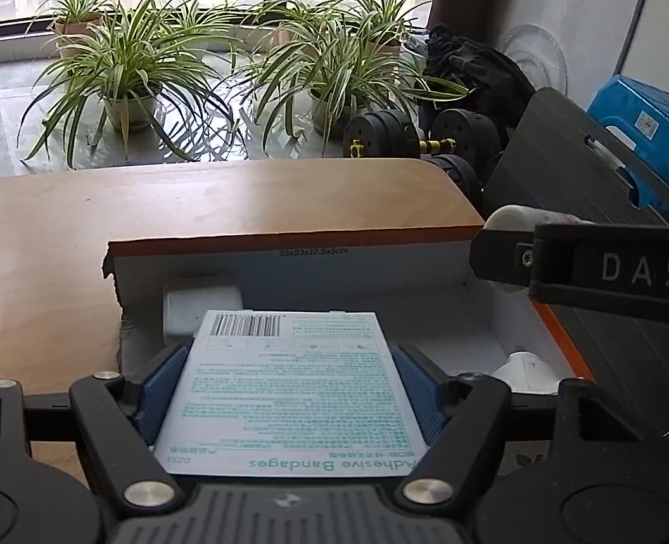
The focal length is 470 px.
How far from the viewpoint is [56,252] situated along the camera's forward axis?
0.858ft

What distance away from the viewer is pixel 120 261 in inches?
8.60

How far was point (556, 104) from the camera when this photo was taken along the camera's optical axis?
694 mm

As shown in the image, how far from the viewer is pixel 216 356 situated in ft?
0.404

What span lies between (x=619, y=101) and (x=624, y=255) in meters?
0.729

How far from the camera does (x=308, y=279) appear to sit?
259mm

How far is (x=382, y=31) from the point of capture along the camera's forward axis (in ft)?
3.561

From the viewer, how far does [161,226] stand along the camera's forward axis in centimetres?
29.7

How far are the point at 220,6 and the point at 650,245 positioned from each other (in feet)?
5.726

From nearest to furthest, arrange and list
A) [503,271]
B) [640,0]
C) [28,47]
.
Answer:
[503,271] → [640,0] → [28,47]

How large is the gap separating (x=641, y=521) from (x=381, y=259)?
0.221m

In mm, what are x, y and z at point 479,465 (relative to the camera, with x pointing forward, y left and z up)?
(69, -24, -31)

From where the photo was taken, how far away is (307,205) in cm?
33.7

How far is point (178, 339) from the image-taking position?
0.208 m

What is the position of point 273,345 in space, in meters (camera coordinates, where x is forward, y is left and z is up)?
(0.131, 0.017, -0.021)

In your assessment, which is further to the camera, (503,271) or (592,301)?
(503,271)

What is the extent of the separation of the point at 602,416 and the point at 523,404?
0.057 feet

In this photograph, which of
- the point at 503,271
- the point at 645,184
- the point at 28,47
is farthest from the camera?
the point at 28,47

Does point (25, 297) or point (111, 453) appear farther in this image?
point (25, 297)

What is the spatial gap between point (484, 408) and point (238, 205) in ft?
0.873

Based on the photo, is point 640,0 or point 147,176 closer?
point 147,176

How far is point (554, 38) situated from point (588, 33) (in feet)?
0.462

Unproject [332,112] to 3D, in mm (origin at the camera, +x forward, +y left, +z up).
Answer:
(979, 0, 341)
